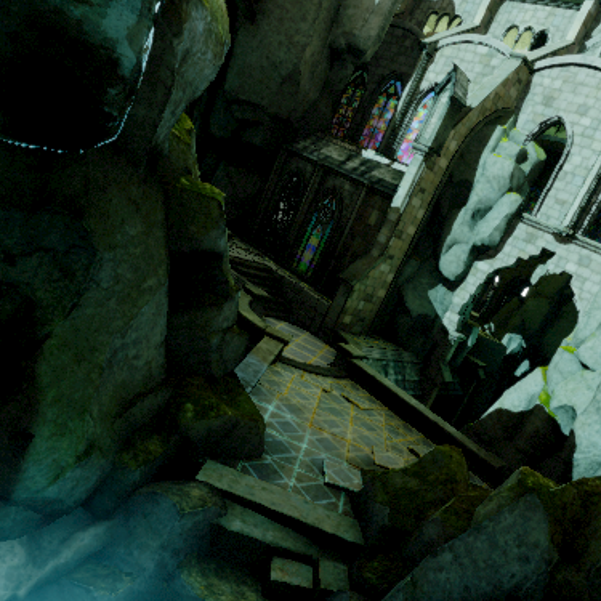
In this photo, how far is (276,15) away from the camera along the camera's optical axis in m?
26.7

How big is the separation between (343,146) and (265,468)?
20691 mm

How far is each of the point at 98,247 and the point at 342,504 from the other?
7306mm

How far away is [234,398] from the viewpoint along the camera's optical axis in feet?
41.2

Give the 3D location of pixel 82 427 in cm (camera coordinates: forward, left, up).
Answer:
(843, 331, -202)

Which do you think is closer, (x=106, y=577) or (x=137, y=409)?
(x=106, y=577)

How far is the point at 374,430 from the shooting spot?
16.2 m

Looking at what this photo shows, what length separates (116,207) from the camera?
29.3 ft

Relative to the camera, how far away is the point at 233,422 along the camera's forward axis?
1116 centimetres

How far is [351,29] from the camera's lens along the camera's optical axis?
27.2 m

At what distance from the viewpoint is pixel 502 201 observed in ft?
76.7

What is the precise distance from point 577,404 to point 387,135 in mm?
19522

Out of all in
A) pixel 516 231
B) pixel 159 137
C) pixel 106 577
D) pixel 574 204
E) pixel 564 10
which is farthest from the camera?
pixel 564 10

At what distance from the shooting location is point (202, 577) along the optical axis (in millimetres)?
8957

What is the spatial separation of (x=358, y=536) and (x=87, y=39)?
9.32 m

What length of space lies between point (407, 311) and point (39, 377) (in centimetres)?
1942

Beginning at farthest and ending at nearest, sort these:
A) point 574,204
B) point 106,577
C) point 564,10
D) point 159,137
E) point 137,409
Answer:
point 564,10
point 574,204
point 159,137
point 137,409
point 106,577

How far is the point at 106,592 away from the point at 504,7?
33.7 m

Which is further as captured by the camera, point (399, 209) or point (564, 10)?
point (564, 10)

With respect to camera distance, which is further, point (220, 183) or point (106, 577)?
point (220, 183)

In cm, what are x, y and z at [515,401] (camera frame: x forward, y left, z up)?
(1697, -762, -358)

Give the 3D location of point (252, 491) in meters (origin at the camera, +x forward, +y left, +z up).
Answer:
(10.43, 0.94, -3.93)

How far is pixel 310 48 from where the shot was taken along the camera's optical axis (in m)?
26.9
